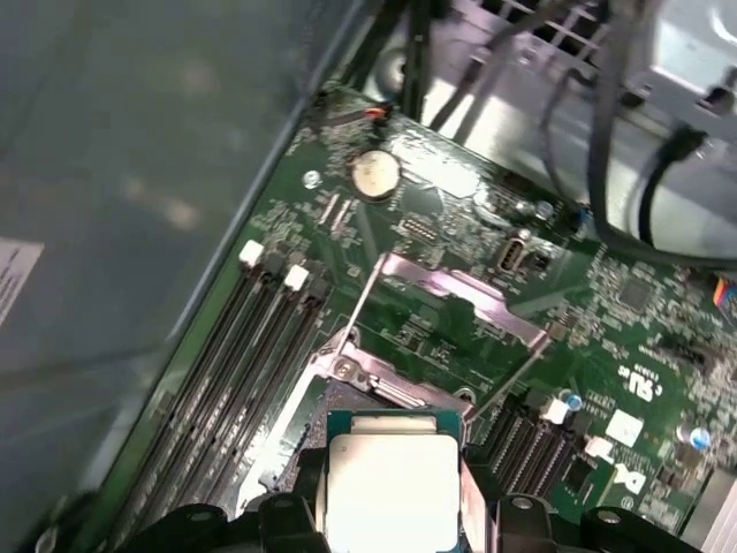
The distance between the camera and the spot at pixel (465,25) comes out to 218 millimetres.
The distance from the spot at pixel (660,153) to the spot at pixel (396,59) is 130 millimetres.
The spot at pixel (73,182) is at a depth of 94 millimetres.
